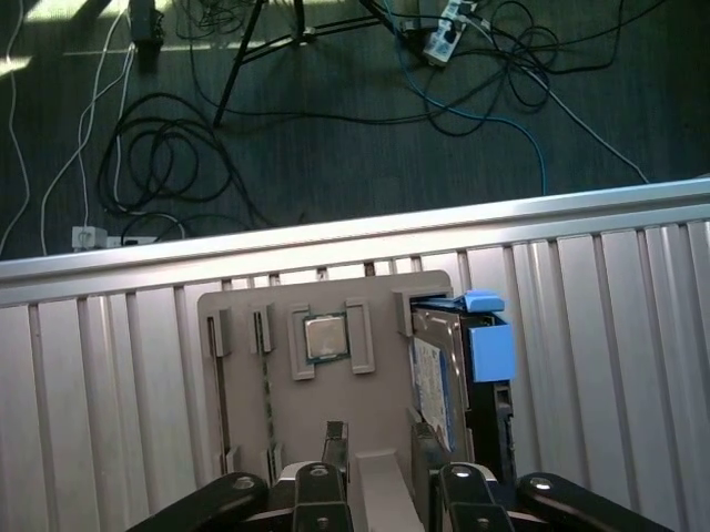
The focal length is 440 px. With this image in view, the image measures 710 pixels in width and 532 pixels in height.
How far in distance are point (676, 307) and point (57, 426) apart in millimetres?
530

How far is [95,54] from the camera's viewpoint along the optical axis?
121.8cm

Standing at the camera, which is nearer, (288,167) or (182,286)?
(182,286)

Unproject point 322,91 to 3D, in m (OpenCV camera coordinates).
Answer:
(-0.093, -0.508, 1.229)

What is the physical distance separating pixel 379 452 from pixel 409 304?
0.414 feet

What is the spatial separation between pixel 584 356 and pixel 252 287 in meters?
0.286

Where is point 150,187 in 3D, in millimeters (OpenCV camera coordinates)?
(-565, -233, 1204)

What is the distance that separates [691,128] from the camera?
4.143 feet

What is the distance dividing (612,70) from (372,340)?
4.362 feet

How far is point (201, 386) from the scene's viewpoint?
35.9cm

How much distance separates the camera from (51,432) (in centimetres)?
35.2

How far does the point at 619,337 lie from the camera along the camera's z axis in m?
0.374

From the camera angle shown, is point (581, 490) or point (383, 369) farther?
point (383, 369)

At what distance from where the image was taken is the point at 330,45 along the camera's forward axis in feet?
4.057

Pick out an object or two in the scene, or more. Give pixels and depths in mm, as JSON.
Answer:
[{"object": "disk", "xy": [489, 351], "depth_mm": 209}, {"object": "processor chip", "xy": [326, 337], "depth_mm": 348}, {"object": "ribbed metal table", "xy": [100, 389], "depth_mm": 355}, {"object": "grey fixture plate", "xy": [301, 399], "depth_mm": 353}]

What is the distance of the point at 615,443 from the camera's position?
0.369 m

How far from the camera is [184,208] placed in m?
1.202

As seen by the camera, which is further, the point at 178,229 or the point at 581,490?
the point at 178,229
